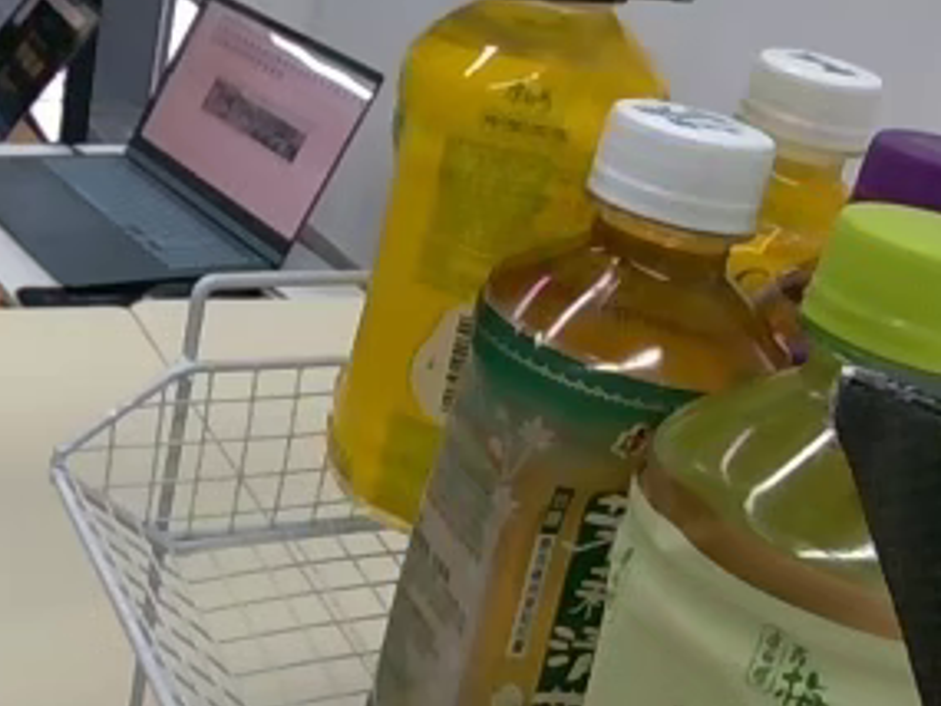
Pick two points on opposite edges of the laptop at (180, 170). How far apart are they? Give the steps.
Actual size: about 36.1 cm
Edges: (34, 259), (356, 63)
Size in the image = sqrt((356 - 34)^2 + (259 - 63)^2) = 377 px
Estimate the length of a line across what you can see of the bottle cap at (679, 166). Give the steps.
Actual size: about 2.7 cm
Edges: (602, 147), (765, 188)
Size in the image = sqrt((765 - 602)^2 + (188 - 147)^2) = 168 px
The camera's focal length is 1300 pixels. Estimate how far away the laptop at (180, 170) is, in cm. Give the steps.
Depth = focal length * actual size / size in the image = 1300 * 36.1 / 377 = 124.5 cm
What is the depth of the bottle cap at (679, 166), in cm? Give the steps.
Depth = focal length * actual size / size in the image = 1300 * 2.7 / 168 = 20.9 cm
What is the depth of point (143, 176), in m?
1.404
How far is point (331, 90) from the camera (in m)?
1.259
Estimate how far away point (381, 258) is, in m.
0.290
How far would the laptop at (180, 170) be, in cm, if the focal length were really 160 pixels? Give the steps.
Depth = focal length * actual size / size in the image = 160 * 36.1 / 377 = 15.3 cm
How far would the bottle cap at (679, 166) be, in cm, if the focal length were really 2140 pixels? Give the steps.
Depth = focal length * actual size / size in the image = 2140 * 2.7 / 168 = 34.4 cm
